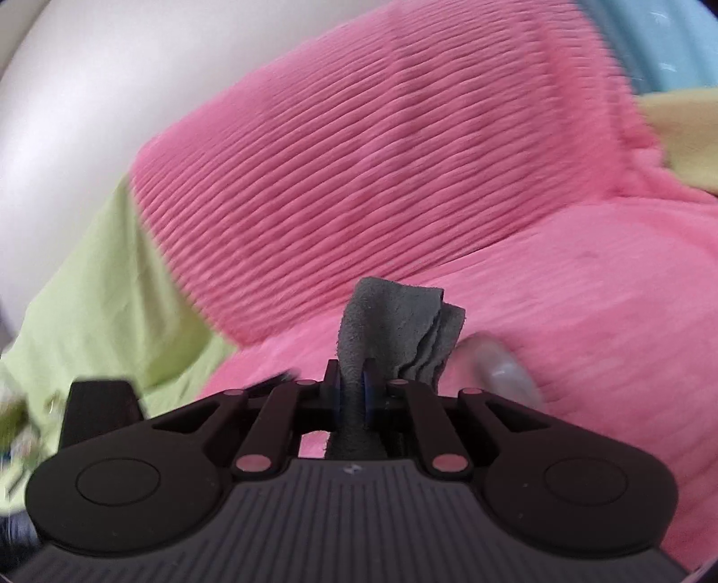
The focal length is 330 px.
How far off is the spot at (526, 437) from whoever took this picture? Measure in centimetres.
6.1cm.
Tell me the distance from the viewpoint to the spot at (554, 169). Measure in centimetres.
Its depth is about 40.7cm.
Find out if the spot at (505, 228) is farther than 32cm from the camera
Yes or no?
Yes
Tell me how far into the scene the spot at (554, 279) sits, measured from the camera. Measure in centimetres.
It's roughly 31.1cm from the lens.
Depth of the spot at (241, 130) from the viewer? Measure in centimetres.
Close to 42.8cm.
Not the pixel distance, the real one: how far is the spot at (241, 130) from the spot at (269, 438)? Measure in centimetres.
Just about 47.7cm.
